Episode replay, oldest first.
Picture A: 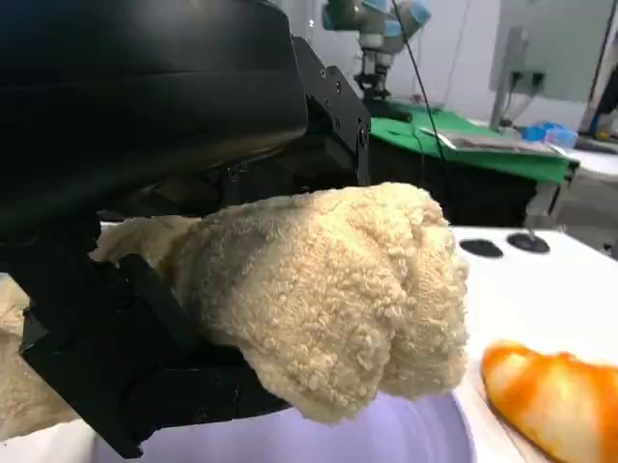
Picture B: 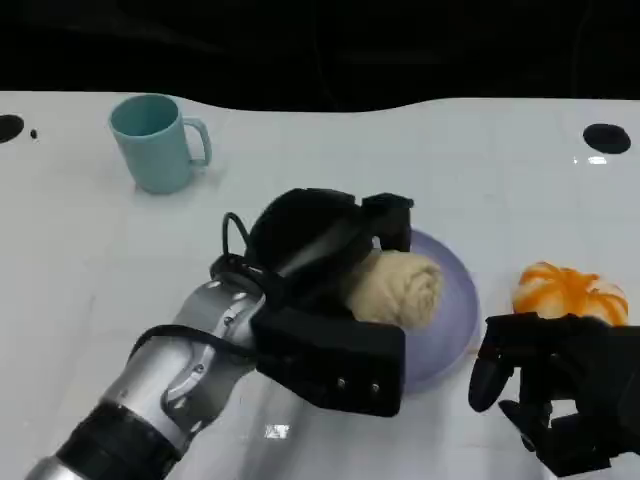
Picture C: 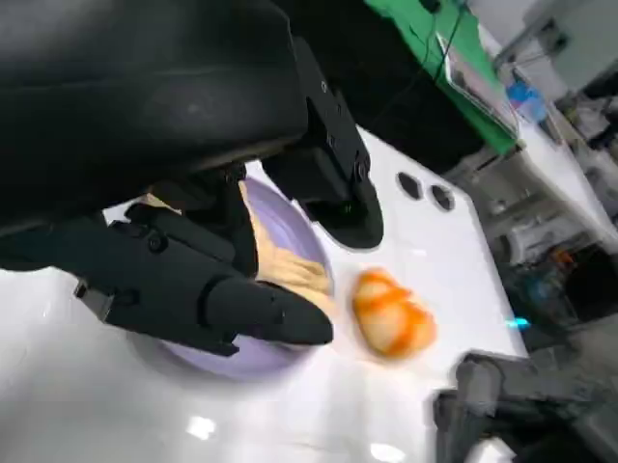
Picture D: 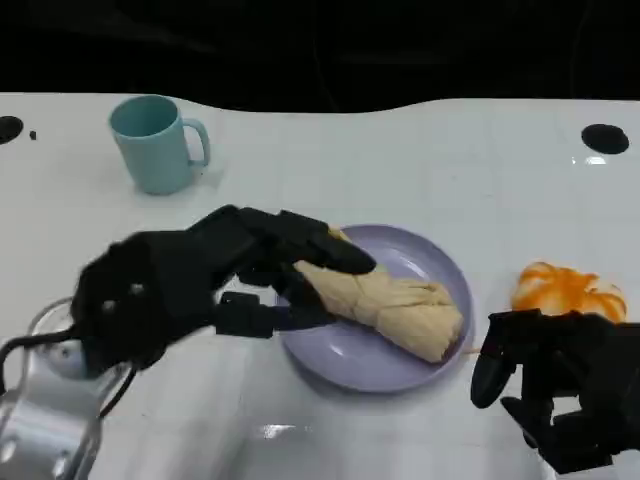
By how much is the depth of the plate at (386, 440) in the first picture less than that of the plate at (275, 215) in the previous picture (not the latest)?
18 centimetres.
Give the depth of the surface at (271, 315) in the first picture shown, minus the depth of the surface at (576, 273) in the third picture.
-221 centimetres.
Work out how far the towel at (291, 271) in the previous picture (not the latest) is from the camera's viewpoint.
32 centimetres.
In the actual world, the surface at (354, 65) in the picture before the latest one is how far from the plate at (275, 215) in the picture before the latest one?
58 centimetres.
